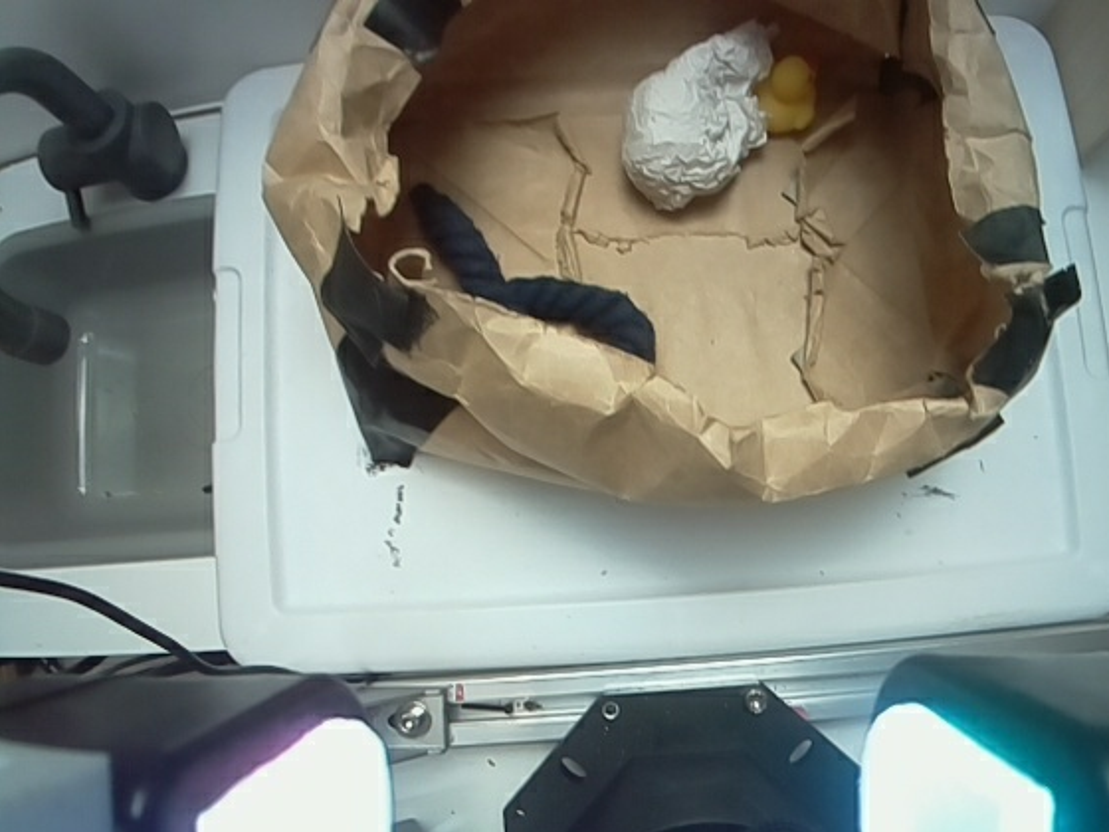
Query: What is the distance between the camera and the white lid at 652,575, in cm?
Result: Approximately 28.1 cm.
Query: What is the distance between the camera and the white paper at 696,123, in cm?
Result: Approximately 26.4 cm.
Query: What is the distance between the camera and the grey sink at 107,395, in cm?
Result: Approximately 32.8 cm.
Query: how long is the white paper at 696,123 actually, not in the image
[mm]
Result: Approximately 76 mm.
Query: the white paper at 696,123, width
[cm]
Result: Approximately 5.0 cm.
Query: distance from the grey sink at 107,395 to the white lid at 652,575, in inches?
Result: Approximately 11.7 in.
